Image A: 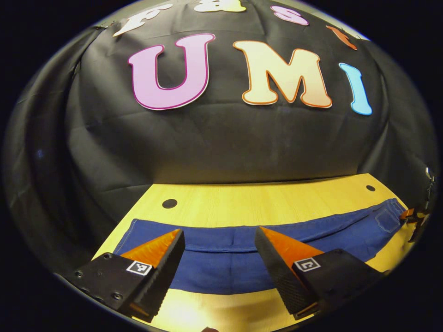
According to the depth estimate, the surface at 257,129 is 16 inches from the camera.
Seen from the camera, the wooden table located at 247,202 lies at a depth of 17 inches.
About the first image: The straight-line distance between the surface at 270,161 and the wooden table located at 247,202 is 7 inches.
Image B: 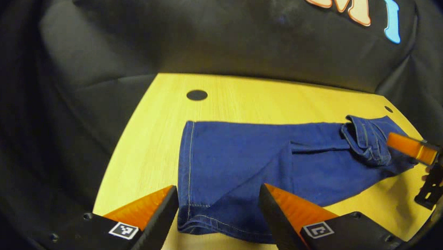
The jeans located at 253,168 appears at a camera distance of 11 inches.
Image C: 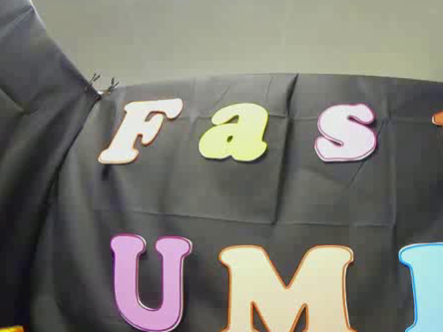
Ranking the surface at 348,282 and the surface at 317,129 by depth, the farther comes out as the surface at 317,129.
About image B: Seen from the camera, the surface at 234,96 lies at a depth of 17 inches.
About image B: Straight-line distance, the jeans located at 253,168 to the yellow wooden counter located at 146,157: 7 inches.
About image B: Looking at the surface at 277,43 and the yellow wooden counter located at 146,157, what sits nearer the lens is the yellow wooden counter located at 146,157.
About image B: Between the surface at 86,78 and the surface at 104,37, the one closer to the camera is the surface at 104,37.
